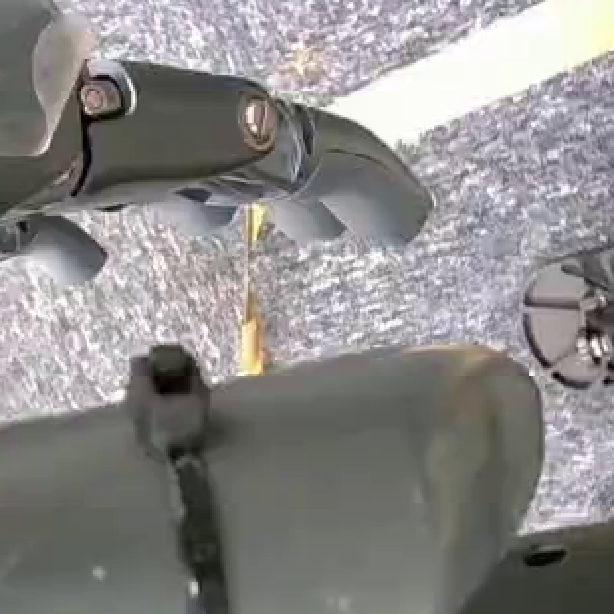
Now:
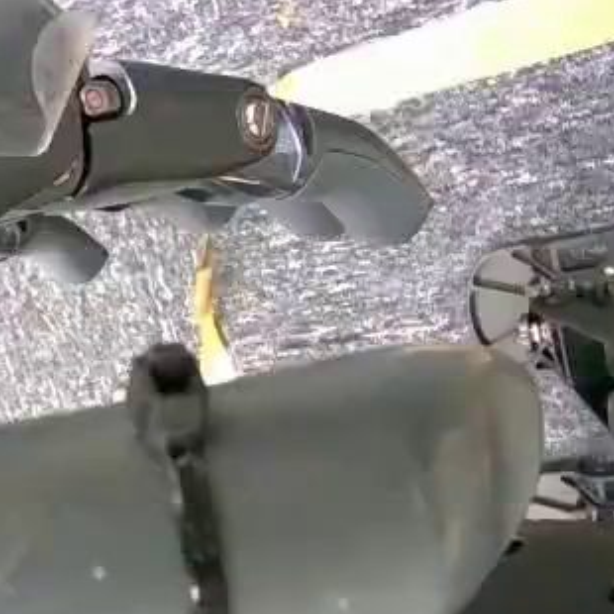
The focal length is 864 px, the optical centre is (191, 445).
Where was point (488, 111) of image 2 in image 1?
[517, 128]
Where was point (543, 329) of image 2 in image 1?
[604, 342]
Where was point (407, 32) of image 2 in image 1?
[422, 61]
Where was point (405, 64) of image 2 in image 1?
[424, 92]
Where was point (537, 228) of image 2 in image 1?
[585, 240]
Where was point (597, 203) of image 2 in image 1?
out of view
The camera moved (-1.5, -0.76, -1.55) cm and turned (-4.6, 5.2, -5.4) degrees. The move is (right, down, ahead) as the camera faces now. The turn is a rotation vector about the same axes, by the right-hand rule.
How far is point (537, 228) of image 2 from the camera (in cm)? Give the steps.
In image 1: (585, 240)
Lens distortion: small
Without the rotation = (585, 240) rotated by (4.6, -5.2, 5.4) degrees = (521, 209)
Shift in y = 209 - 228 = -19 px
Pixels from centre = 209 - 445 = -236 px
Depth = (focal length * move down - pixels from centre * move ahead) / shift = (864 * (-0.76) - (-236) * (-1.55)) / (-19) = (-656.64 - 365.8) / (-19) = -1022.44 / (-19) = 53.8 cm
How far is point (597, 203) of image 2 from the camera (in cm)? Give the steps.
In image 1: out of view, so can't triangulate
Depth: about 51.4 cm
